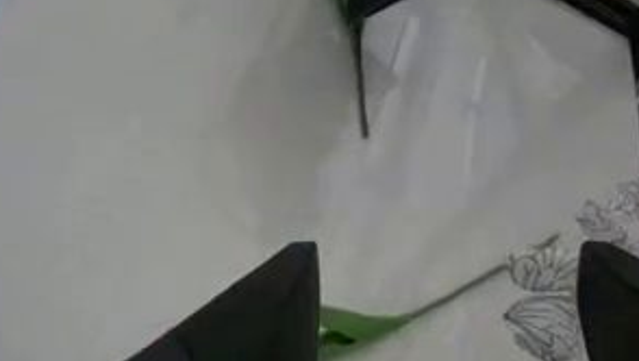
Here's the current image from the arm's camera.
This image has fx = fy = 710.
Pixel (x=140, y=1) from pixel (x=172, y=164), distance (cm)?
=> That's roughly 15.1 cm.
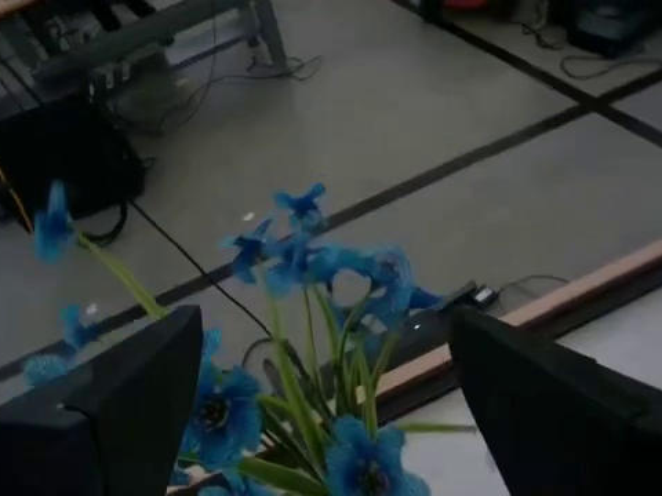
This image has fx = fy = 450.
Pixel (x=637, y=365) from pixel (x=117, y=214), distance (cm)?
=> That's roughly 206.1 cm.
